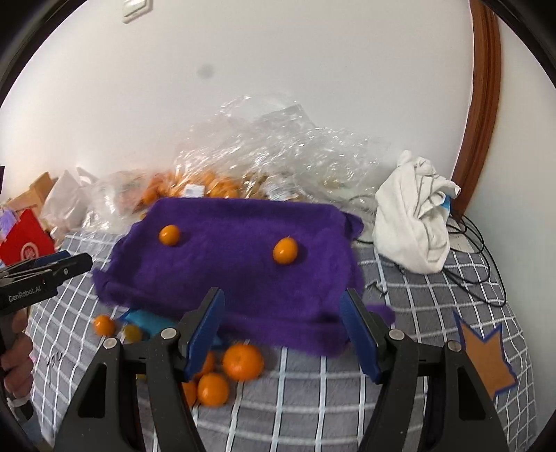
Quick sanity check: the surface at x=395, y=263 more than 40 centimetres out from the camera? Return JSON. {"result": false}
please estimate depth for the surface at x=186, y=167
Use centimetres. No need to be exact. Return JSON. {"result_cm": 41}
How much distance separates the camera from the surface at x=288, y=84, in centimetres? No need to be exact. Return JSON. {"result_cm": 35}
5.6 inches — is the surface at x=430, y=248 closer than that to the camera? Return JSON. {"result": false}
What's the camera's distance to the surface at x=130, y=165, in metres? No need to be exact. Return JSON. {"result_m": 0.47}
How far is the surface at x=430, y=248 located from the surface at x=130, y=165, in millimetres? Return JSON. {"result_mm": 714}
